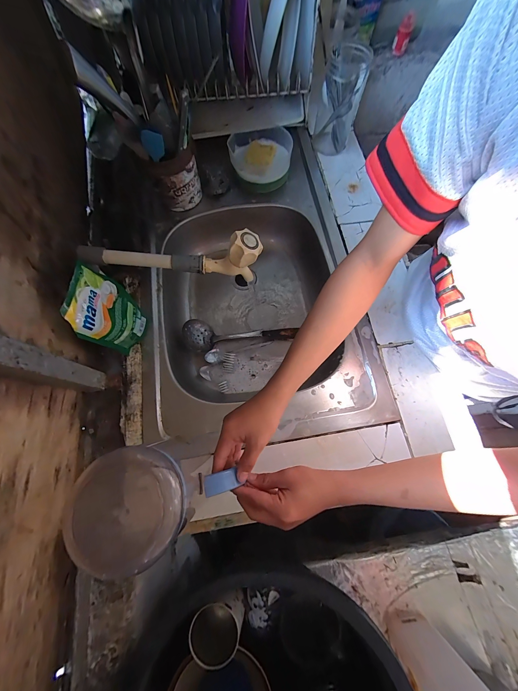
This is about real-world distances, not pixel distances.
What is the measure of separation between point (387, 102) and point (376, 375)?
3.288 feet

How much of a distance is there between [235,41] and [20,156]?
21.97 inches

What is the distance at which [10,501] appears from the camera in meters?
0.28

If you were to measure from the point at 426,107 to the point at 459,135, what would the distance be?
43mm

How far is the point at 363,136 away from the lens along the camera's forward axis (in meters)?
0.93

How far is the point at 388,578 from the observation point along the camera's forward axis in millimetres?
514

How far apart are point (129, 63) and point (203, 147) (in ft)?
0.63

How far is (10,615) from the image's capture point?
0.887ft

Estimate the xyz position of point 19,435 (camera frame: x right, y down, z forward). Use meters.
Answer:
(-0.285, 0.108, 0.296)

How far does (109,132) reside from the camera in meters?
0.60

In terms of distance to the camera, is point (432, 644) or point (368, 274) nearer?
point (368, 274)

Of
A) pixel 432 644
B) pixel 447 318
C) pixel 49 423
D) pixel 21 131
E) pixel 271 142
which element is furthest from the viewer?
pixel 271 142

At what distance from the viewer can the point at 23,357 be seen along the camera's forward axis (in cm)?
26.8

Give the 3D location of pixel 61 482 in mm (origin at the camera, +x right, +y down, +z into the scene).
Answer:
(-288, 199, 361)

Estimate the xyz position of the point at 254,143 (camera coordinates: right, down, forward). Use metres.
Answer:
(-0.011, -0.506, 0.620)

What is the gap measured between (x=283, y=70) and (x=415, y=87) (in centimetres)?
63.2

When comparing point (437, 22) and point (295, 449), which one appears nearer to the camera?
point (295, 449)

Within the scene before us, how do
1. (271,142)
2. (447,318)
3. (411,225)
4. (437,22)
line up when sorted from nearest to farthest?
1. (411,225)
2. (447,318)
3. (271,142)
4. (437,22)

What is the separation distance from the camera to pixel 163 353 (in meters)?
0.50

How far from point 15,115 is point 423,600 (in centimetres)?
113.5

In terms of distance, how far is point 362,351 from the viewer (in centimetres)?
48.9

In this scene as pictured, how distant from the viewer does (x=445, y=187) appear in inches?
8.94

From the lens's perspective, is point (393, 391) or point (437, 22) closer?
point (393, 391)
